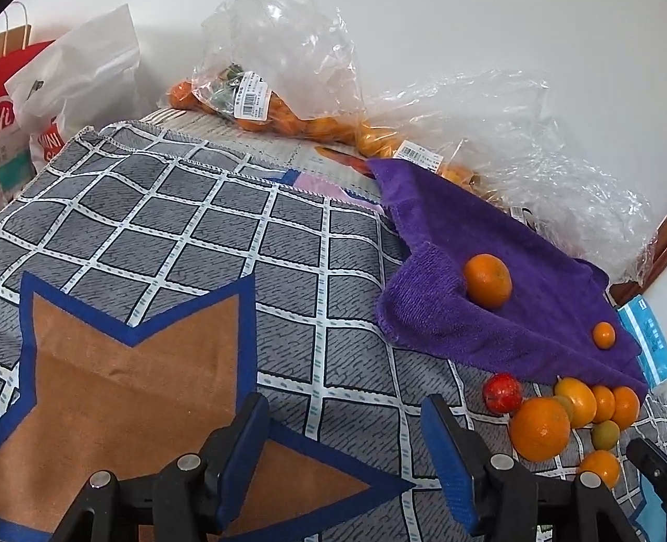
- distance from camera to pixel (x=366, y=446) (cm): 11.7
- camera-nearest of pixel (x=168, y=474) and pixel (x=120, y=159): pixel (x=168, y=474)
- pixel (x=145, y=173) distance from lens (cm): 20.0
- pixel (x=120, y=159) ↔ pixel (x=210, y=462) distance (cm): 23.3
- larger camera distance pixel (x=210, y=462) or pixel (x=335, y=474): pixel (x=335, y=474)
